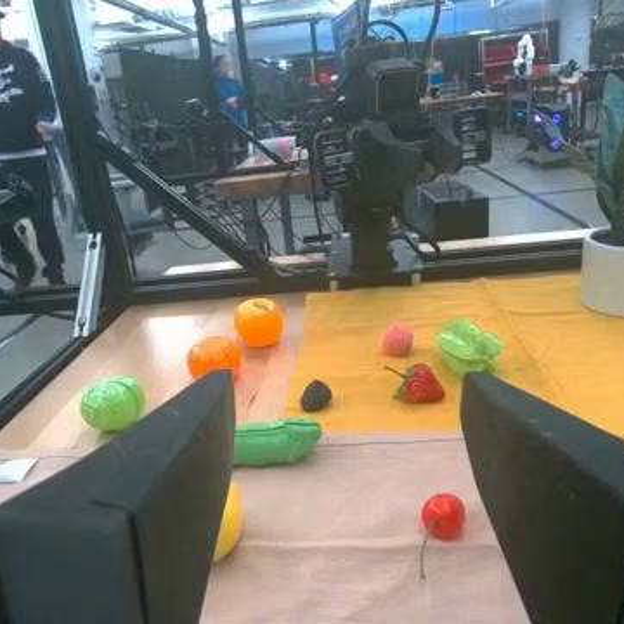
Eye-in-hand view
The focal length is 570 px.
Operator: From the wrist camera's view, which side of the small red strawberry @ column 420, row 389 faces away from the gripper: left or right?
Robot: right
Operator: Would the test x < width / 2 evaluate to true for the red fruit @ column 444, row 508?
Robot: no
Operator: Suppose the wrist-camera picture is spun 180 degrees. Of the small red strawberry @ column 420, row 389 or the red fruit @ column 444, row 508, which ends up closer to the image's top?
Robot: the red fruit
